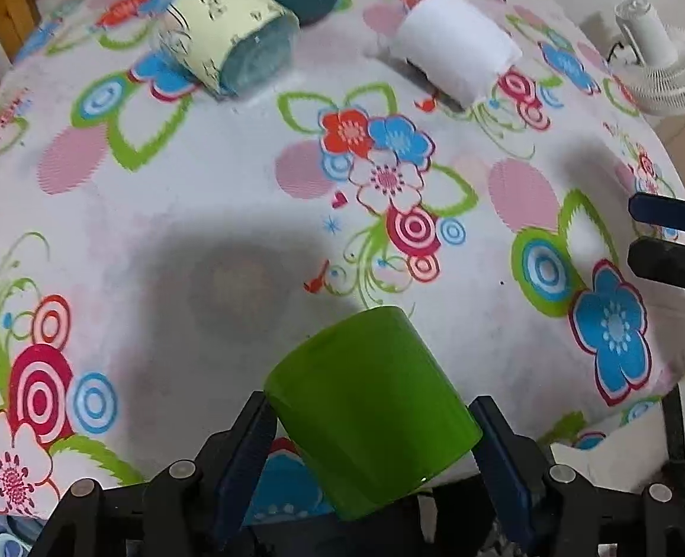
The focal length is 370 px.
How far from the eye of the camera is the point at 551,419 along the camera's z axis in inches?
6.29

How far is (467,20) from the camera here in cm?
17.4

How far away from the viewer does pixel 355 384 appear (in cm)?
8.5

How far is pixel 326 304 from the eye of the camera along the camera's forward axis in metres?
0.17

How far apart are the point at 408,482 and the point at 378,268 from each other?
0.11 meters

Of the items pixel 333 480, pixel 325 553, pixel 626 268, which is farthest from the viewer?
pixel 325 553

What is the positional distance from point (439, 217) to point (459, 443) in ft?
0.44

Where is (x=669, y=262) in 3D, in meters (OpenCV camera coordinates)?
(0.135, -0.010, 0.106)

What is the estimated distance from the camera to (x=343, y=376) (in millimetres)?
87

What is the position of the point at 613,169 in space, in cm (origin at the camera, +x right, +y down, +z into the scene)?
(22.9, -9.9, 23.9)

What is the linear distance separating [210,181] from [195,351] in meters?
0.09

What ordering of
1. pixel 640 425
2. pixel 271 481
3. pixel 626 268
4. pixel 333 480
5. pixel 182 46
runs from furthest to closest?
pixel 640 425 > pixel 626 268 > pixel 182 46 > pixel 271 481 > pixel 333 480

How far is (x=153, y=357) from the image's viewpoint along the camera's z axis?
0.15m

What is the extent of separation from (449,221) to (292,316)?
0.320 feet

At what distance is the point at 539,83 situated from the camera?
0.850ft

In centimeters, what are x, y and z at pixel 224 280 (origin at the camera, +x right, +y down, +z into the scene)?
(-5.5, 0.0, 16.3)

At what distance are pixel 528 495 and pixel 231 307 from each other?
0.451 feet

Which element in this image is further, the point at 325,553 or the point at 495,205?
the point at 325,553

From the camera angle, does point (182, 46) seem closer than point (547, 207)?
Yes

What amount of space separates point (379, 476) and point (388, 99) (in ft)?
0.71

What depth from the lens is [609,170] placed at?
9.32 inches

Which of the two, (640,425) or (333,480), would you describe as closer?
(333,480)

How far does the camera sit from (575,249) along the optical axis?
0.655 feet
